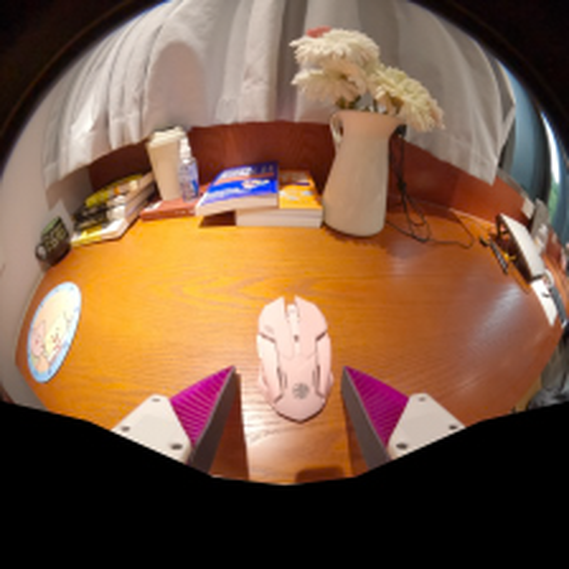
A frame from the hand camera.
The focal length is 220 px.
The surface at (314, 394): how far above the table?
About 2.9 cm.

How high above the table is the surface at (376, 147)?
About 15.8 cm.

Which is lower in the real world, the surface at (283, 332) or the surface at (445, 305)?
The surface at (445, 305).

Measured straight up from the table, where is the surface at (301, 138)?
About 12.5 cm.

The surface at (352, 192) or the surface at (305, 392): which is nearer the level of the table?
The surface at (305, 392).

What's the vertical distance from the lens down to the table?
About 20.6 cm.

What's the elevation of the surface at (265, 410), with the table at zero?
About 0.0 cm.

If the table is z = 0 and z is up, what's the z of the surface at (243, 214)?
About 2.6 cm.

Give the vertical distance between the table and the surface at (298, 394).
About 3.1 cm.

